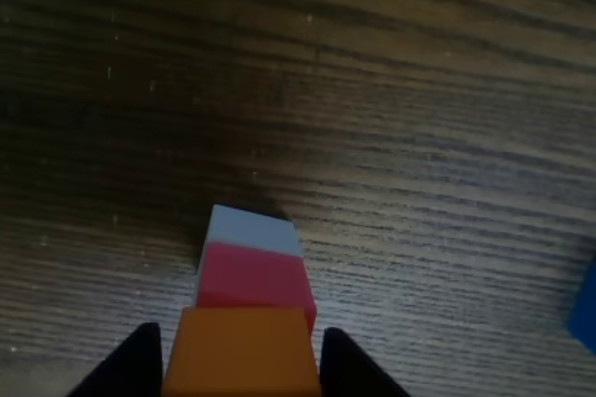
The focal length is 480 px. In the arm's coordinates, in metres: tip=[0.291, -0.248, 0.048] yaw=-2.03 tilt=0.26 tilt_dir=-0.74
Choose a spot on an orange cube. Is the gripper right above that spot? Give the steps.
Orange cube: pixel (240, 391)
Where the gripper would land: (236, 355)
Gap right in the picture ~ 0.000 m
Gap up in the picture ~ 0.007 m (measured in the arm's xy plane; from this camera angle, the point appears below the landing spot)
Picture right, in the arm's axes = (cos(yaw), sin(yaw)) = (cos(-2.03), sin(-2.03)) = (-0.443, -0.896)
Picture up, in the arm's axes = (-sin(yaw), cos(yaw)) = (0.896, -0.443)
Move = gap right * picture right + gap up * picture up = 0.000 * (-0.443, -0.896) + 0.007 * (0.896, -0.443) = (0.006, -0.003) m
Target = tip + move = (0.291, -0.248) + (0.006, -0.003) = (0.297, -0.251) m
Length of the move = sqrt(0.006**2 + (-0.003)**2) = 0.007 m
Lined up (within 0.02 m)? 0.007 < 0.02, so yes
